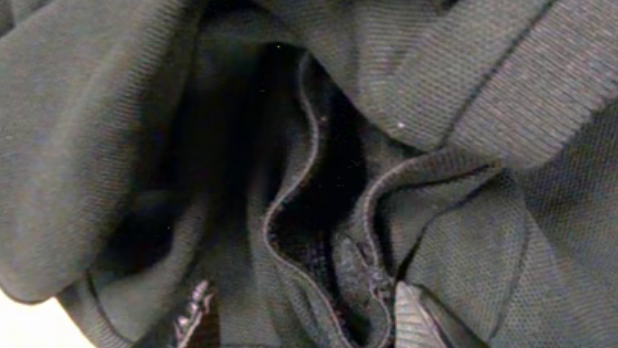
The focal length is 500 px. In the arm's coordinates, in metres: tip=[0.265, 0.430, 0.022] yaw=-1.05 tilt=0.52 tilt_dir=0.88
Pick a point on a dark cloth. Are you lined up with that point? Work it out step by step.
Dark cloth: pixel (318, 87)
Where the gripper would land: (333, 282)
Offset right in the image: about -0.003 m
Offset up in the image: about 0.043 m
Image right, in the arm's axes = (cos(yaw), sin(yaw)) = (cos(-1.05), sin(-1.05)) = (0.498, -0.867)
Image up, in the arm's axes = (-sin(yaw), cos(yaw)) = (0.867, 0.498)
Move = offset right * image right + offset up * image up = -0.003 * (0.498, -0.867) + 0.043 * (0.867, 0.498) = (0.036, 0.024) m
Target = tip + move = (0.265, 0.430) + (0.036, 0.024) = (0.301, 0.454) m
Distance to move = sqrt(0.036^2 + 0.024^2) = 0.043 m
Lined up (within 0.02 m)? 0.043 >= 0.02, so no
